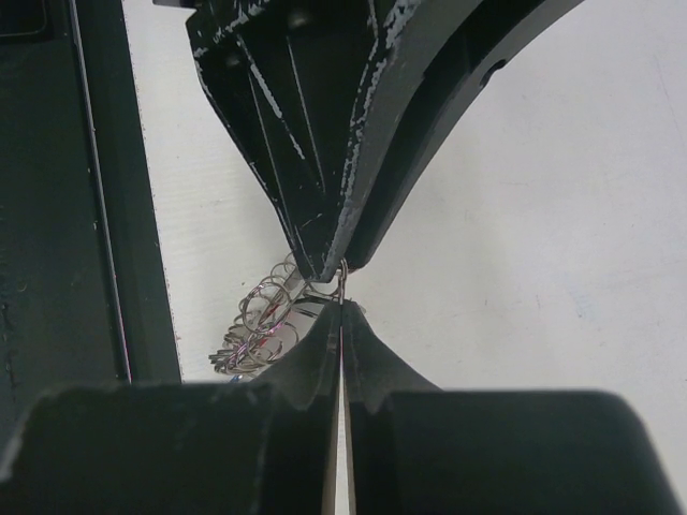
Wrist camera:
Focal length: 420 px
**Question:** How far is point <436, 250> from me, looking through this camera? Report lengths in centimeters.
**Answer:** 31.6 centimeters

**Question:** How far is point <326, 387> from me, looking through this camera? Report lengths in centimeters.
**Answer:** 7.8 centimeters

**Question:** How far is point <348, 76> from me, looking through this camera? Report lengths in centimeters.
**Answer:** 10.5 centimeters

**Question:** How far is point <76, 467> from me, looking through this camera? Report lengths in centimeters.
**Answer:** 3.0 centimeters

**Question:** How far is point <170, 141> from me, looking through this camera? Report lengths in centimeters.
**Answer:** 29.8 centimeters

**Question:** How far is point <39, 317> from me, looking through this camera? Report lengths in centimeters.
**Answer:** 26.6 centimeters

